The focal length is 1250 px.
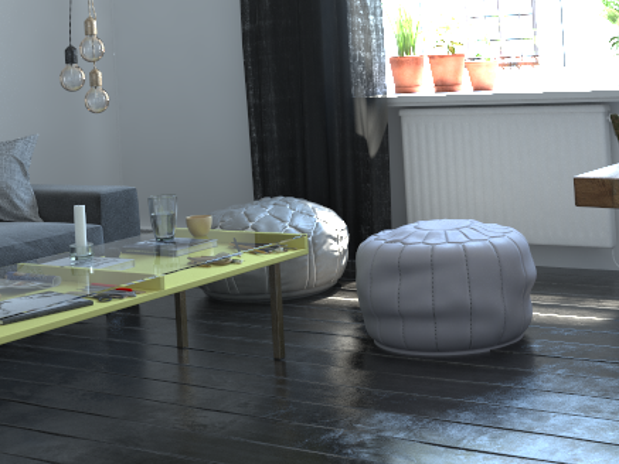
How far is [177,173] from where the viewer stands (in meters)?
6.54

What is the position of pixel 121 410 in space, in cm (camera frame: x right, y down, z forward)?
(-54, 51, 377)

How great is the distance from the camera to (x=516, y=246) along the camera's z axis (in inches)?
164

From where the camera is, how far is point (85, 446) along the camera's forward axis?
347 cm

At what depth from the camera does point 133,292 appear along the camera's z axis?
3594mm

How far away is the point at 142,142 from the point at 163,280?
3107mm

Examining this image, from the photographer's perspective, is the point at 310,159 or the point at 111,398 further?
the point at 310,159

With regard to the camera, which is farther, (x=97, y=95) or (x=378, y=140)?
(x=378, y=140)

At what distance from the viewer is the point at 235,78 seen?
20.4ft

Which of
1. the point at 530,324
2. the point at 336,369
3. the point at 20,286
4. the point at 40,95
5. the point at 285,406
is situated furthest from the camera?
the point at 20,286

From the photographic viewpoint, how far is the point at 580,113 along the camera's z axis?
5.18 metres

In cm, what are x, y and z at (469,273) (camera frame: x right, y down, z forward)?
(51, 13, 406)

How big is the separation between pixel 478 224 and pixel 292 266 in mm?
1017

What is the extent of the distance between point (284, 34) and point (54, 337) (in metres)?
1.85

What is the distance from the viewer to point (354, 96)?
223 inches

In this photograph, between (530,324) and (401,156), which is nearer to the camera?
(530,324)

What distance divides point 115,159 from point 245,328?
231 cm

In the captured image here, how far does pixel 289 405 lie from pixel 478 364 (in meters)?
0.65

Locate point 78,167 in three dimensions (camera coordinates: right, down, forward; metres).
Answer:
(-1.19, -0.34, 6.53)

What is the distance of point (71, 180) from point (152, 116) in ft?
1.72

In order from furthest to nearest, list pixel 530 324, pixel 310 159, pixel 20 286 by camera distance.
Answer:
pixel 20 286 → pixel 310 159 → pixel 530 324

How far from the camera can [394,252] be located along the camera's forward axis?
4138 millimetres

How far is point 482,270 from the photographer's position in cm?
407
